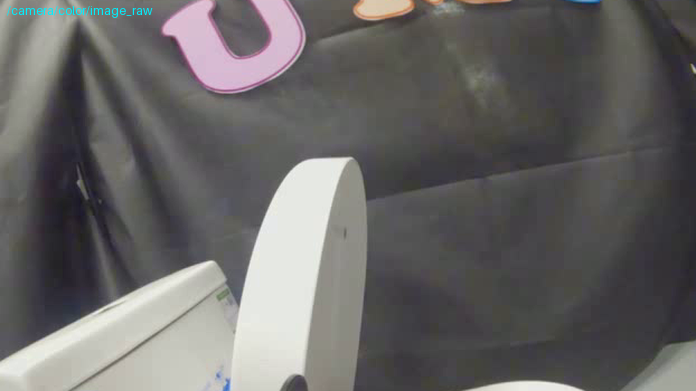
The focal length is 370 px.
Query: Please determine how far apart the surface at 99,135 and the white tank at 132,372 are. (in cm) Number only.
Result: 67.9
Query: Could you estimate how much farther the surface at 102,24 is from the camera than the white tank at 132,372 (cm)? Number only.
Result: 50.9
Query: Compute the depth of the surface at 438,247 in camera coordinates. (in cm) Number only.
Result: 66.6
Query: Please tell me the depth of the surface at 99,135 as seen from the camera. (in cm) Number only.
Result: 69.2
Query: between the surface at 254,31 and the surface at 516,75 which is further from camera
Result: surface at 254,31
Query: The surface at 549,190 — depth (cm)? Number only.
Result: 61.3
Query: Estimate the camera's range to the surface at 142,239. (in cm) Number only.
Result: 67.7
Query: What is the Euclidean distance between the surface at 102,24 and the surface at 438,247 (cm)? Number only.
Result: 106.8
